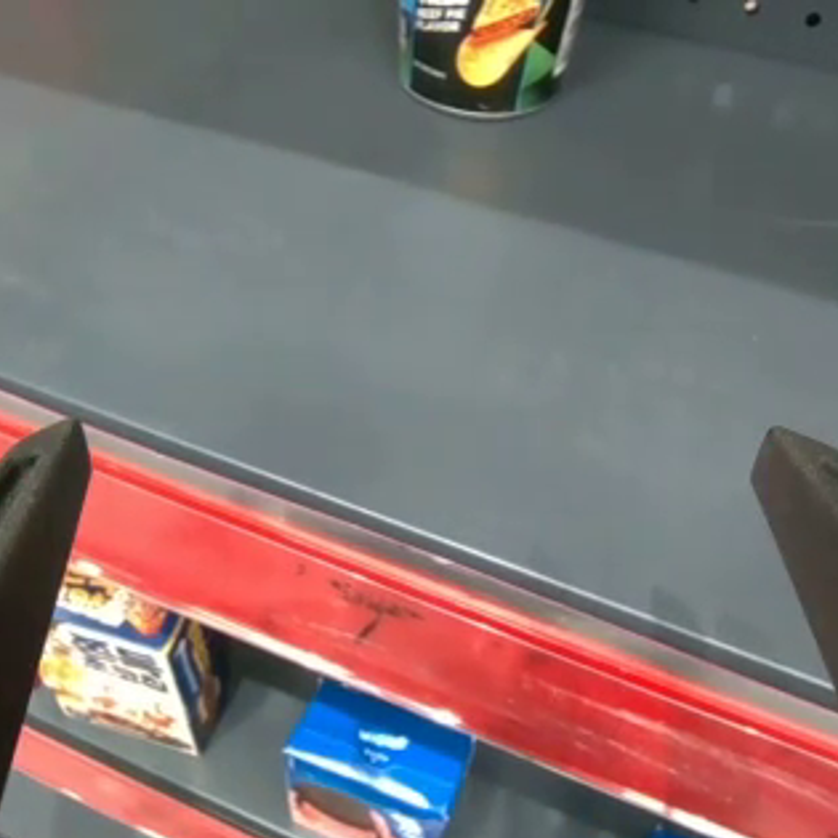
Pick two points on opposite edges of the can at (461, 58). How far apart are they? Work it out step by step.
Real size ≈ 6.2 cm
Endpoints: (400, 58), (567, 58)
Size in the image = 567 − 400 = 167 px
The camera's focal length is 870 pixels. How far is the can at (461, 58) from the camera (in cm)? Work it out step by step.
Depth = focal length × real size / size in the image = 870 × 6.2 / 167 = 32.3 cm
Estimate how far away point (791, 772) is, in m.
0.191
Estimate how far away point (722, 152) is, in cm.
30.6
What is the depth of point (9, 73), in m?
0.336
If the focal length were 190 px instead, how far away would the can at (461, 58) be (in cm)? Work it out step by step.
Depth = focal length × real size / size in the image = 190 × 6.2 / 167 = 7.1 cm
